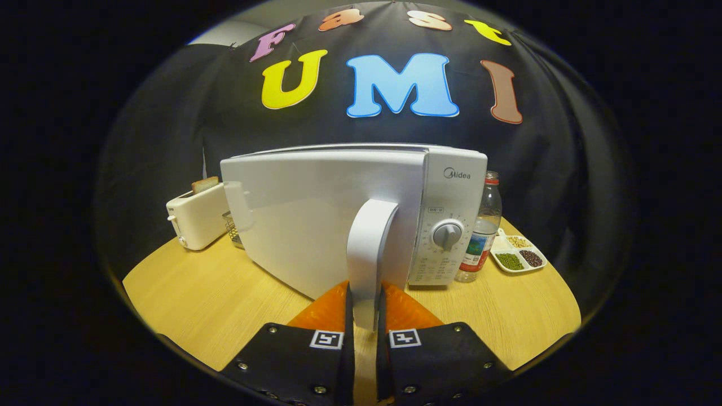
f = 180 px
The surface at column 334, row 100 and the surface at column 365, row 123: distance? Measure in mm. Somewhere around 154 millimeters.
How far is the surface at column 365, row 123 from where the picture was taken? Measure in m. Looks like 0.522 meters.
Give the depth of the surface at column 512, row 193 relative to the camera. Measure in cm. Around 48.4 centimeters.
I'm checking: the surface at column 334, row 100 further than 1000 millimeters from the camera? no
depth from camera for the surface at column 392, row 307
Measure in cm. The camera is 9.6 centimeters from the surface at column 392, row 307.
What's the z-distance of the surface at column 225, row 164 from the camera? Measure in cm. Its depth is about 20.8 centimeters.
